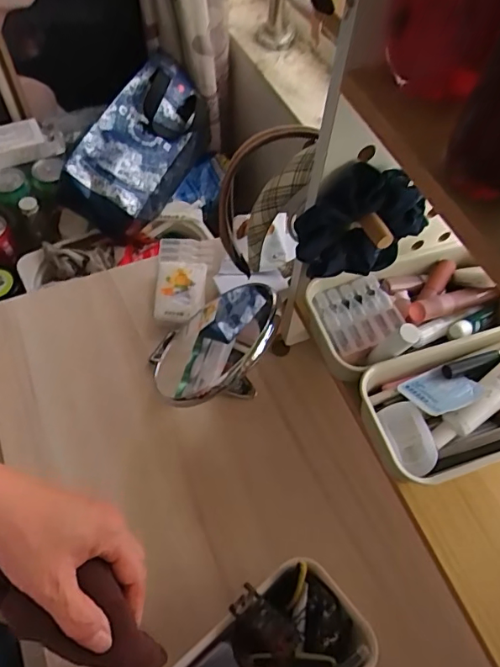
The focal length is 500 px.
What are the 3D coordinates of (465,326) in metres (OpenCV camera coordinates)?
(0.191, -0.006, 0.444)

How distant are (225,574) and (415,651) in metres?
0.179

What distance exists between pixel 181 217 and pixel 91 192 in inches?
6.51

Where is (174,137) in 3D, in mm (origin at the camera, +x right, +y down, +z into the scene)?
(-127, -328, 842)

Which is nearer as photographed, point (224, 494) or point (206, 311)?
point (224, 494)

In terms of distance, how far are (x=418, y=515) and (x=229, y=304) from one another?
0.544 m

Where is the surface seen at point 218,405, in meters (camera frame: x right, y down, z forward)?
(-0.033, 0.077, 0.533)

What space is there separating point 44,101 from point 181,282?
0.522 metres

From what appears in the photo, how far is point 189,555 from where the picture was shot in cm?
46.5

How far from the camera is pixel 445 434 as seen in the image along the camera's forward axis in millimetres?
408

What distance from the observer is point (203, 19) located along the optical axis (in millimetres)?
807

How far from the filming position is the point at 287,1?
89.9cm

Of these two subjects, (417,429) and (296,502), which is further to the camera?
(296,502)

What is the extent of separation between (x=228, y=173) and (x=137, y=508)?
32.3 centimetres

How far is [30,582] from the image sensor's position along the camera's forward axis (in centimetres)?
29.4

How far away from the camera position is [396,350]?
1.331ft

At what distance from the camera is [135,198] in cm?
75.8

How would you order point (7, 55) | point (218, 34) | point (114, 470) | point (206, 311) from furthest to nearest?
point (218, 34)
point (7, 55)
point (206, 311)
point (114, 470)

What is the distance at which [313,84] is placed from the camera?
88.1 cm

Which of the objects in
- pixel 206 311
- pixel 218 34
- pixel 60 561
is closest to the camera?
pixel 60 561

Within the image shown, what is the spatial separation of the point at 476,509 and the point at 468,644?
132 millimetres

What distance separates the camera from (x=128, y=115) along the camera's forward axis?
2.621 ft

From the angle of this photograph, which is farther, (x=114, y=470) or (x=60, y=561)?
(x=114, y=470)
